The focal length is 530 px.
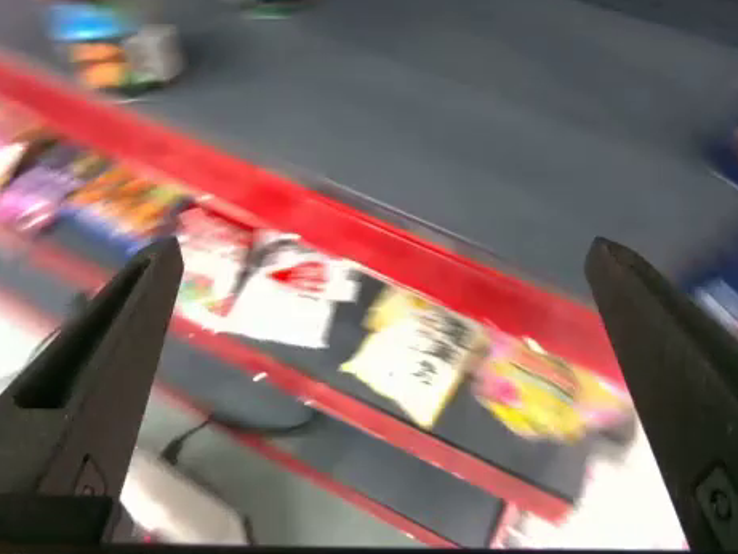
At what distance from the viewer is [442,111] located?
382 mm

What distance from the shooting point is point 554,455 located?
0.680 metres

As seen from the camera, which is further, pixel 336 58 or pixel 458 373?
pixel 458 373

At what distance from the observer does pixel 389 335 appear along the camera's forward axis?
71.6 cm

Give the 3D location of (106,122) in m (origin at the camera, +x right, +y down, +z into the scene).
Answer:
(-0.186, -0.110, 0.364)

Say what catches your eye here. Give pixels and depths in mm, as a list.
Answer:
- snack packets (423, 354): 708 mm

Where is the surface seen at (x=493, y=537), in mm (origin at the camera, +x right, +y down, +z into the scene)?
(229, 479, 984)

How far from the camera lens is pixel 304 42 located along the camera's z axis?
0.409 m

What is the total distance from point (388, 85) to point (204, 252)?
45.0 cm

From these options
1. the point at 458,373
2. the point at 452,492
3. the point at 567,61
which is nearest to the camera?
the point at 567,61

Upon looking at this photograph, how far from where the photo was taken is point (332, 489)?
3.462 ft

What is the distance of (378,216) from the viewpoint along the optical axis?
32.6 centimetres

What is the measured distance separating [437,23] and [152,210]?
1.720ft

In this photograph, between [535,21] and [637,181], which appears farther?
[535,21]

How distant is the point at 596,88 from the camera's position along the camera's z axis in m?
0.408

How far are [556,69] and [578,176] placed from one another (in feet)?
0.362

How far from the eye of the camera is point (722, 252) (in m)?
0.279

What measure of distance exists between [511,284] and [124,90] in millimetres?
289
